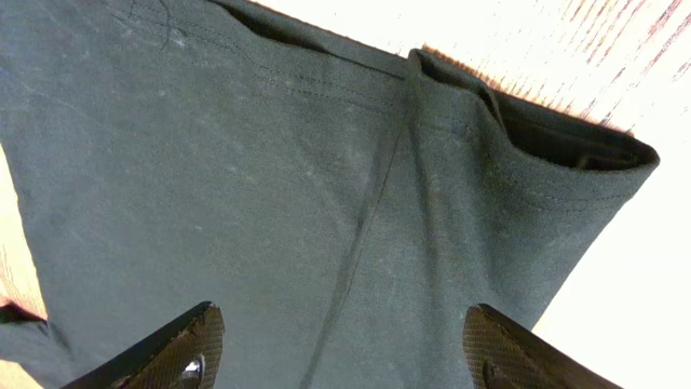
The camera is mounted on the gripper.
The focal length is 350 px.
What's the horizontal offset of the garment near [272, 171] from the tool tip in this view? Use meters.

0.039 meters to the left

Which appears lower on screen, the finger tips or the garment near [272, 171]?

the finger tips

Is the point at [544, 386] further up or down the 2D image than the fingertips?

down

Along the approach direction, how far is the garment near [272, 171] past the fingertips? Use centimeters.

10.7 centimeters

